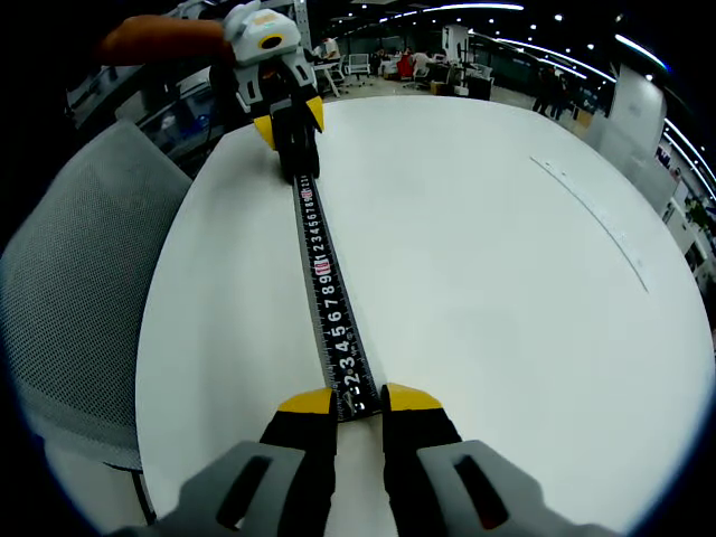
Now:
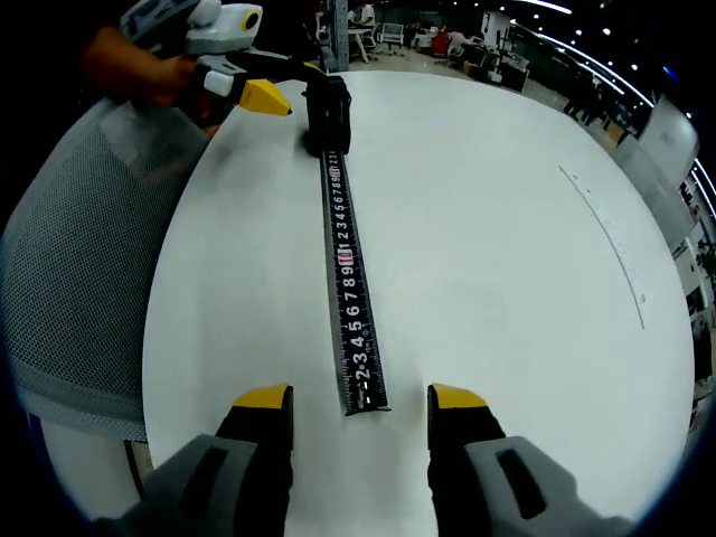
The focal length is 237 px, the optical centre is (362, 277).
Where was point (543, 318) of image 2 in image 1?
[534, 299]
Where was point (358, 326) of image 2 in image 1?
[341, 330]
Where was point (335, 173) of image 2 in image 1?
[307, 195]
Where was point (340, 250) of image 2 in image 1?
[317, 261]
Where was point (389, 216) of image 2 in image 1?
[364, 226]
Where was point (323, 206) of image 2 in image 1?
[297, 224]
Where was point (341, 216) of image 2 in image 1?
[316, 231]
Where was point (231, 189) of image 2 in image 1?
[214, 221]
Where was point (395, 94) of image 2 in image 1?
[363, 118]
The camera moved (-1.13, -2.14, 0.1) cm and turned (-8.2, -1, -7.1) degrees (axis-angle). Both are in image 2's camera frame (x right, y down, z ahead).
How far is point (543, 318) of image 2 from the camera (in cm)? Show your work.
Same point in image 1: (534, 299)
Lens distortion: too large to triangulate
Depth: about 15.7 cm
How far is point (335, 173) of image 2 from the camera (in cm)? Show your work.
Same point in image 1: (307, 195)
Lens distortion: small
Without the rotation = (307, 195) rotated by (8.2, 1, 7.1) degrees = (321, 149)
Parallax in y = 149 - 173 = -24 px
Pixels from centre = 149 - 277 = -128 px
Depth = (focal length * move down - pixels from centre * move ahead) / parallax = (237 * (-2.14) - (-128) * 0.1) / (-24) = (-507.18 - (-12.8)) / (-24) = -494.38 / (-24) = 20.6 cm
